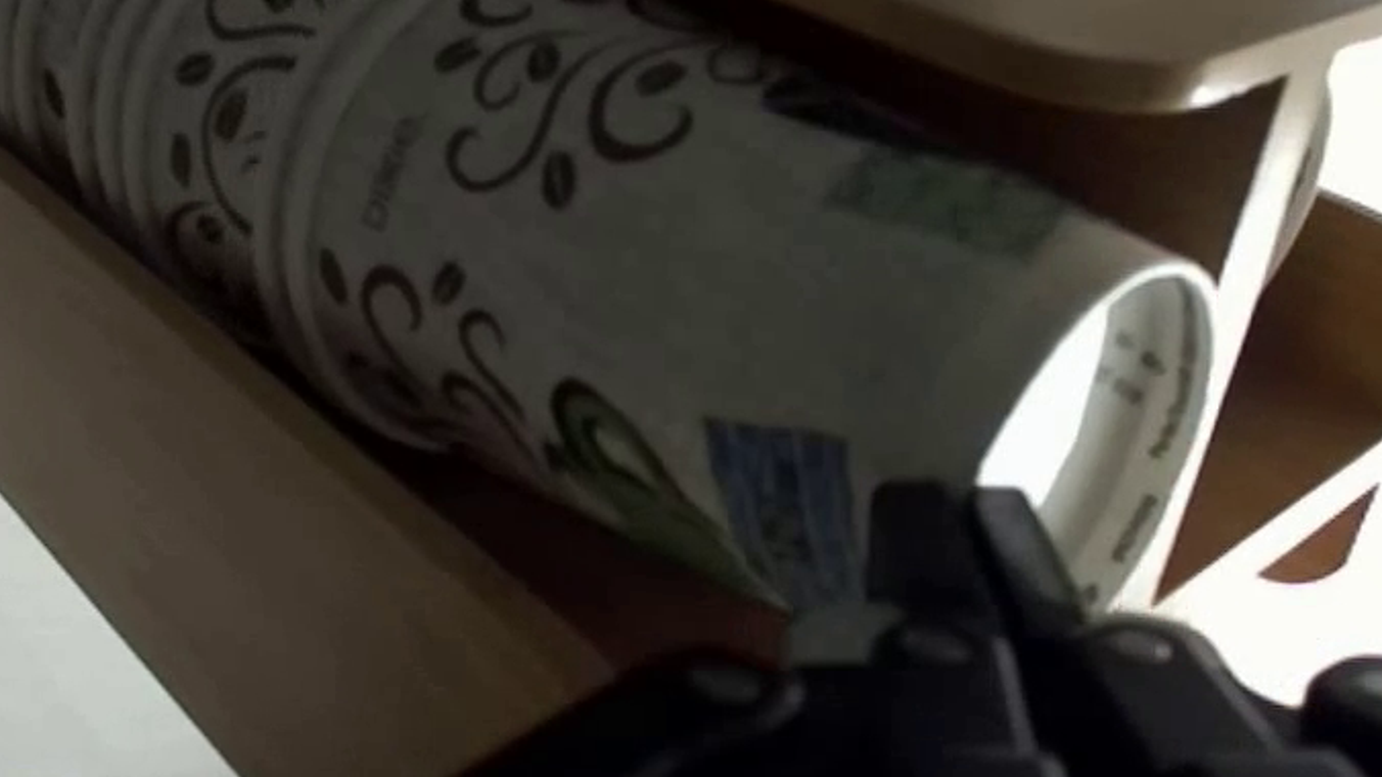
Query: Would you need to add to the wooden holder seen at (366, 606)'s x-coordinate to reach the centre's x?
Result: yes
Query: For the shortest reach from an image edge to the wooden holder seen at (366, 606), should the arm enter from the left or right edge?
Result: left
